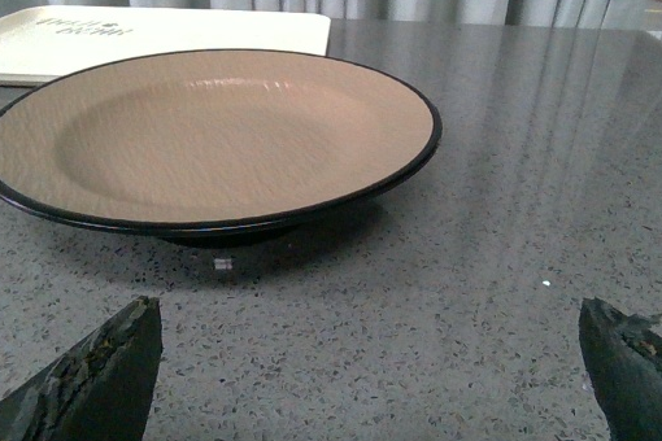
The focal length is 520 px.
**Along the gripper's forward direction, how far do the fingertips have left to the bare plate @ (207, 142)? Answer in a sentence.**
The forward offset of the bare plate @ (207, 142) from the gripper's fingertips along the gripper's pointing direction is 0.199 metres.

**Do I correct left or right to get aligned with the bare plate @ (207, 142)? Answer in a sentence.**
For alignment with the bare plate @ (207, 142), the direction of travel is left.

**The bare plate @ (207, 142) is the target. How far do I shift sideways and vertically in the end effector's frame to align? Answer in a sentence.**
In the gripper frame, pointing the fingers straight at the bare plate @ (207, 142) calls for a shift of 0.072 metres left and 0.053 metres down.

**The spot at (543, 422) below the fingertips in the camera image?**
Yes.

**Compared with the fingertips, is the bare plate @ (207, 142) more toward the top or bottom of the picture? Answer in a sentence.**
The bare plate @ (207, 142) is nearer the top of the picture than the fingertips.

